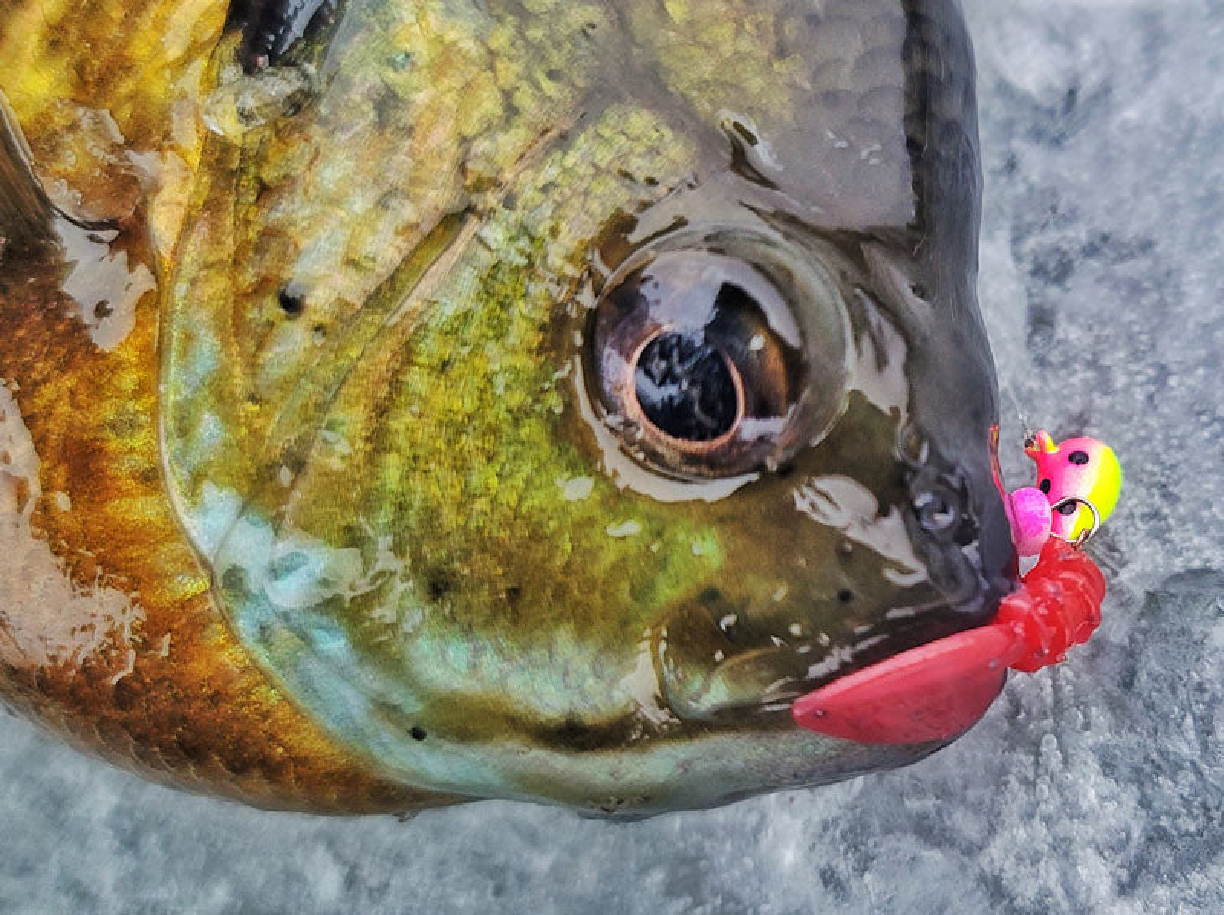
(1) Give me the range from the camera to the fishing lure at pixel x=1012, y=634. Measure in centimeters.
Solution: 8.5
